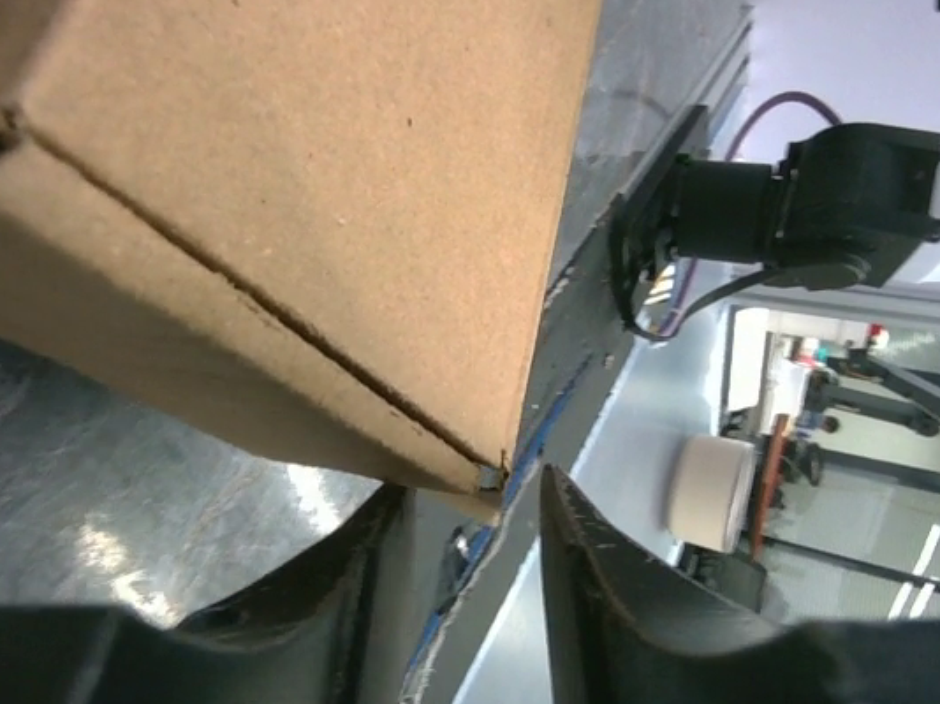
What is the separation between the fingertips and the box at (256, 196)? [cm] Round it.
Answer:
9 centimeters
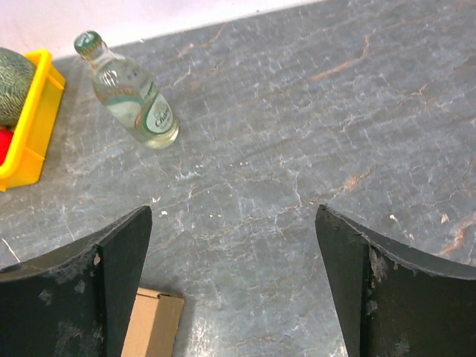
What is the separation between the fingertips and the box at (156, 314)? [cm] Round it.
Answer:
18 centimeters
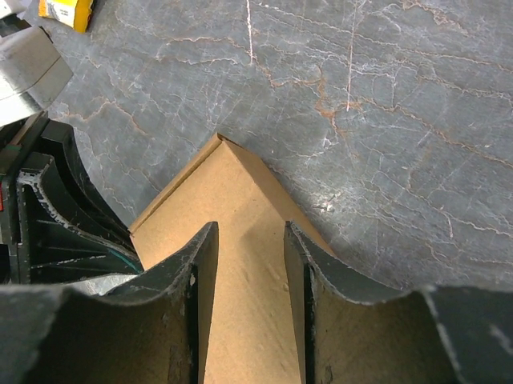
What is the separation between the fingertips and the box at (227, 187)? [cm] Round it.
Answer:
3 centimeters
